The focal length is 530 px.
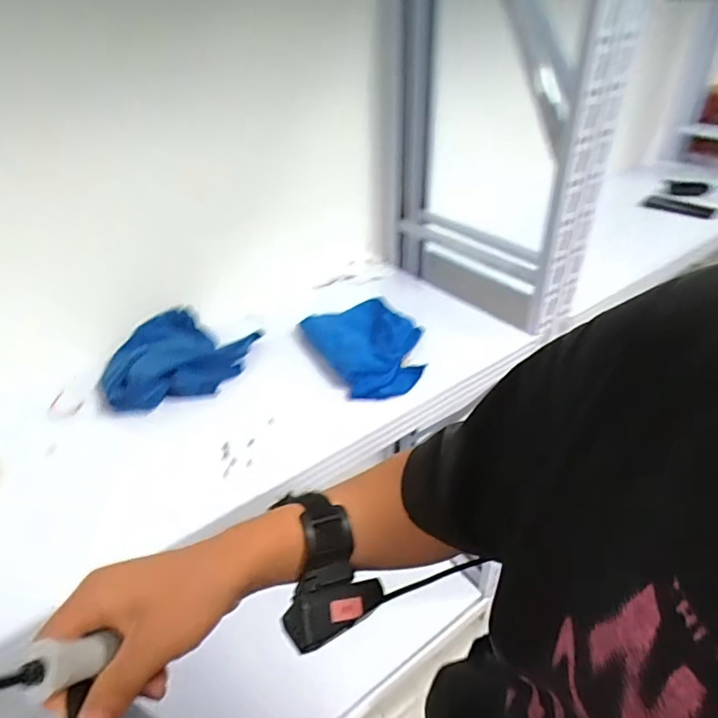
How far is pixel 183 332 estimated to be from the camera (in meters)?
0.837

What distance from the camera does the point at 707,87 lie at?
1.599 meters

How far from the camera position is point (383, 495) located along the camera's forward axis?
38.5 centimetres

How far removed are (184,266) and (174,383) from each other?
20.08 inches

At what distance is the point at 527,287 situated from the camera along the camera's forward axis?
93.2cm

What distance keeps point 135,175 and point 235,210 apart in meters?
0.213

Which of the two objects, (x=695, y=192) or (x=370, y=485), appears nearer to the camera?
(x=370, y=485)

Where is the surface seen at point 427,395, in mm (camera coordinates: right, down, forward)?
(102, 55, 784)

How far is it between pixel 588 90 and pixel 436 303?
0.489 metres

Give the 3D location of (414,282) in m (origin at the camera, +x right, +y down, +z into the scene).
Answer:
(0.110, -0.153, 1.054)

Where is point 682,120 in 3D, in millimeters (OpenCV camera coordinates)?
(964, -711, 1568)

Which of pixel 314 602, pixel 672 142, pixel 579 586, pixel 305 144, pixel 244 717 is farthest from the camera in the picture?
pixel 672 142

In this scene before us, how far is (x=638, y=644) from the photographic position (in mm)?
228

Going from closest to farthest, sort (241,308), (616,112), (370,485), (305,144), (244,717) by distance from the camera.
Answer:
(370,485), (616,112), (305,144), (244,717), (241,308)

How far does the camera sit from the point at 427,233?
1.056m

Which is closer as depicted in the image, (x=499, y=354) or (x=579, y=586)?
(x=579, y=586)

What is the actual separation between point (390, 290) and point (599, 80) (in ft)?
1.688

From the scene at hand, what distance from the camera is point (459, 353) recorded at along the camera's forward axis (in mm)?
840

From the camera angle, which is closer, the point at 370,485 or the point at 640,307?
the point at 640,307

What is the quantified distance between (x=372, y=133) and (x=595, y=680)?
84.0cm

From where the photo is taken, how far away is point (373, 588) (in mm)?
376

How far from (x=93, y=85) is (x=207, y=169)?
10.31 inches

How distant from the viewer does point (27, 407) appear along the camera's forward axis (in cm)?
74.0
